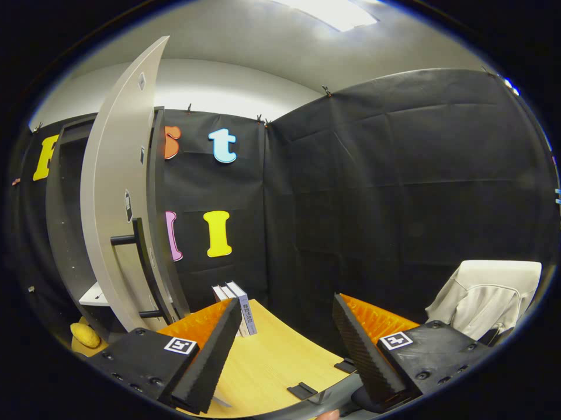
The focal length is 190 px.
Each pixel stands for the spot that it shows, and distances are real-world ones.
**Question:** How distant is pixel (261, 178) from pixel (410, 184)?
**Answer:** roughly 89.6 centimetres

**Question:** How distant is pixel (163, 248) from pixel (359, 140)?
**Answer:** roughly 84.7 centimetres

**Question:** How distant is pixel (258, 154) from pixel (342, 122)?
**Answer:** roughly 62.8 centimetres

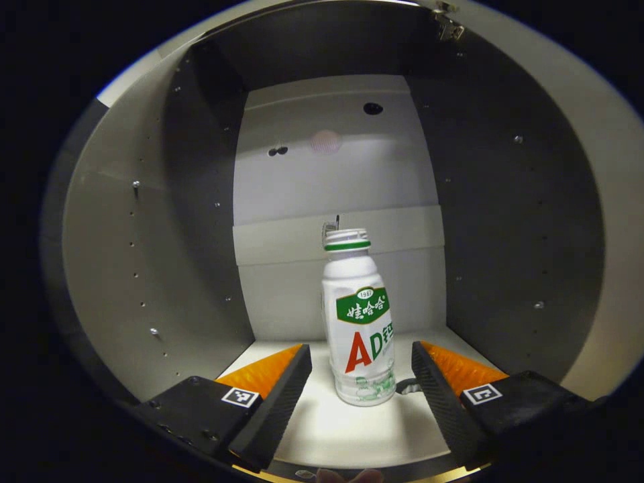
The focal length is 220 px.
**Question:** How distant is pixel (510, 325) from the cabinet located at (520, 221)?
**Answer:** roughly 11.8 centimetres

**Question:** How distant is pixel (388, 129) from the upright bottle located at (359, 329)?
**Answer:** roughly 36.5 centimetres

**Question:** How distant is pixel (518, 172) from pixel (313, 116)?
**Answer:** roughly 35.7 centimetres

